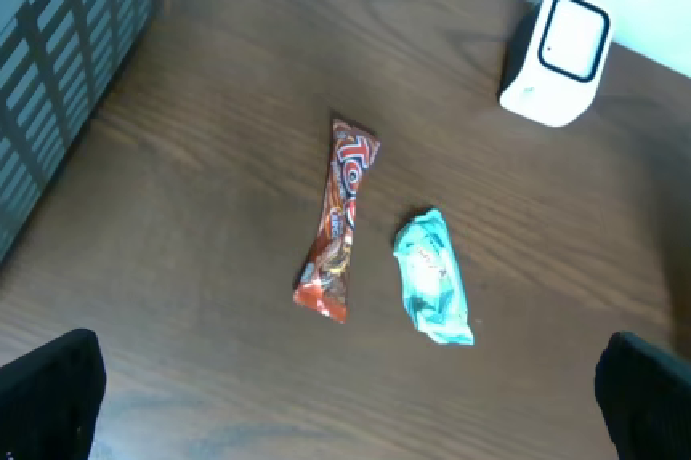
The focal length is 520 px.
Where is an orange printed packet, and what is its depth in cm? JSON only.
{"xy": [319, 294], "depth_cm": 45.3}
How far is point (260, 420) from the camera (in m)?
0.422
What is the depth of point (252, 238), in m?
0.466
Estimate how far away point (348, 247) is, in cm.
47.6
